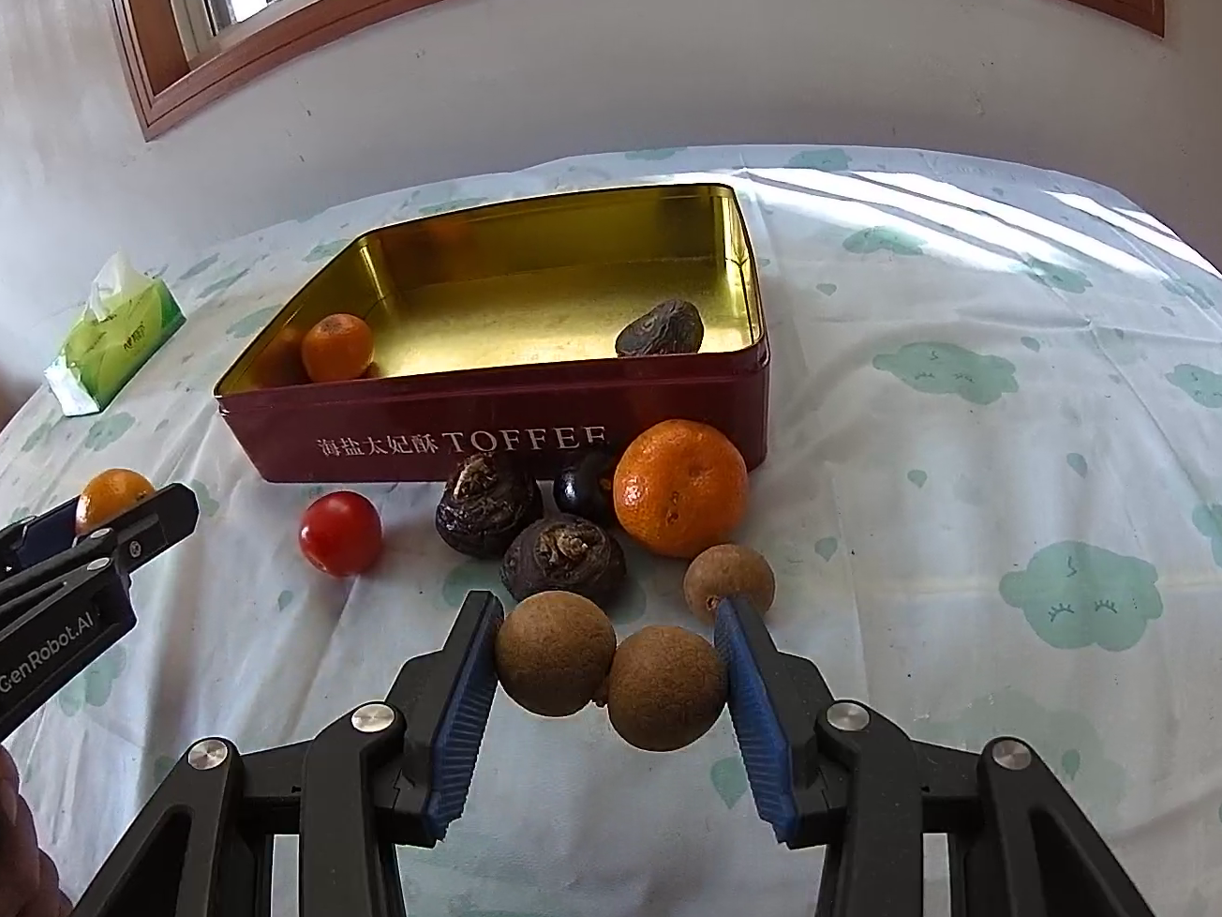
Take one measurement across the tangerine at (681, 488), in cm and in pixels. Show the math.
Physical size ≈ 4.1 cm
Opposite edges: (633, 538), (729, 441)
Size in pixels = sqrt((729 - 633)^2 + (538 - 441)^2) = 136 px
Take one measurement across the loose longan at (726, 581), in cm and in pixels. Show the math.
Physical size ≈ 2.5 cm
Opposite edges: (682, 587), (774, 575)
Size in pixels = sqrt((774 - 682)^2 + (587 - 575)^2) = 93 px
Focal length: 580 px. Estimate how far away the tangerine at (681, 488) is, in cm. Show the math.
Depth = focal length * physical size / size in pixels = 580 * 4.1 / 136 = 17.5 cm
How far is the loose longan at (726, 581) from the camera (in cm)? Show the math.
Depth = focal length * physical size / size in pixels = 580 * 2.5 / 93 = 15.6 cm
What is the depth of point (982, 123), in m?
0.498
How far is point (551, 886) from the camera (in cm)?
11.3
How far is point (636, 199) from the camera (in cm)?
30.9
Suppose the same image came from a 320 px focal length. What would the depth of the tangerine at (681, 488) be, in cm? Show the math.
Depth = focal length * physical size / size in pixels = 320 * 4.1 / 136 = 9.6 cm
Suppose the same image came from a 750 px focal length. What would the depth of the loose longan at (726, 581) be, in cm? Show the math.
Depth = focal length * physical size / size in pixels = 750 * 2.5 / 93 = 20.2 cm
